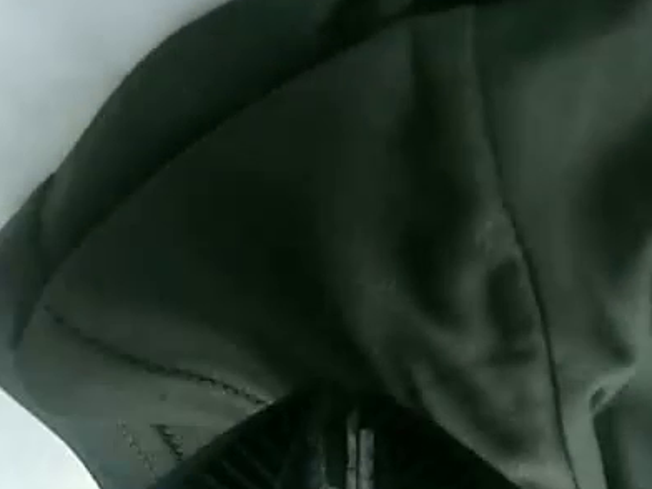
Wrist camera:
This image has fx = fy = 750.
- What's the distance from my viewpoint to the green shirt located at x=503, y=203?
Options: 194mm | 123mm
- 123mm
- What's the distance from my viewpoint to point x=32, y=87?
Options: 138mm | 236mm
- 138mm
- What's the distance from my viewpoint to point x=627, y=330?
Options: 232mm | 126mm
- 126mm
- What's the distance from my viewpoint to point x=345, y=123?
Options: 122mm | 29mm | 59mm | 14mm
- 122mm
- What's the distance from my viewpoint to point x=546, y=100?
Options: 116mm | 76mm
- 116mm
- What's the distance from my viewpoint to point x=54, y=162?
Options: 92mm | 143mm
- 143mm
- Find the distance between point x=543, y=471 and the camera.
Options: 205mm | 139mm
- 139mm
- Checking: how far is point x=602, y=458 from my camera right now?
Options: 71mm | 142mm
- 142mm
